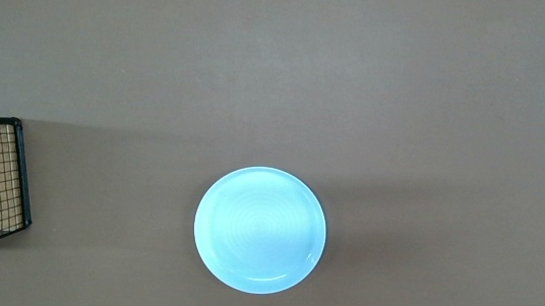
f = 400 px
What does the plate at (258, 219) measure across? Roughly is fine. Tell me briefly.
Something like 19 centimetres.
